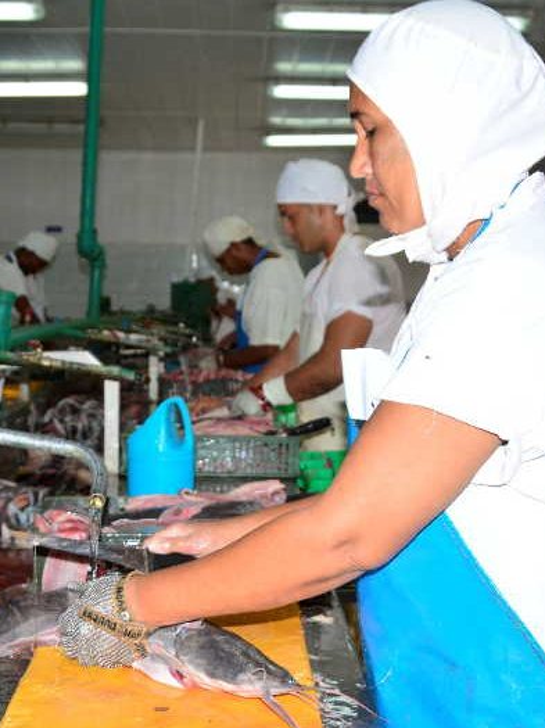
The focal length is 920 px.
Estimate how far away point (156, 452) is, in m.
3.045
